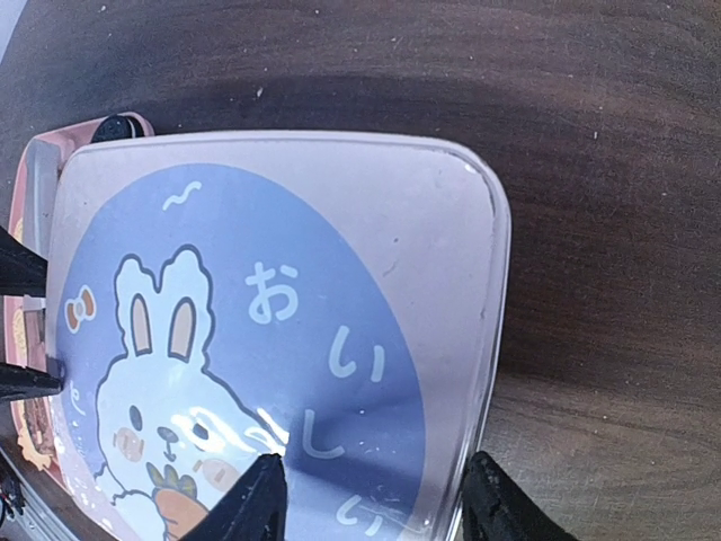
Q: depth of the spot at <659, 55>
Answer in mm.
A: 118
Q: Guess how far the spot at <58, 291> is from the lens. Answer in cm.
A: 12.8
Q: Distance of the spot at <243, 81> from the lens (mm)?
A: 181
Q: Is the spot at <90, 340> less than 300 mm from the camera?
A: Yes
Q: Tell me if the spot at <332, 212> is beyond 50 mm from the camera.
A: Yes
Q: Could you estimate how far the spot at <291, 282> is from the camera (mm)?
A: 98
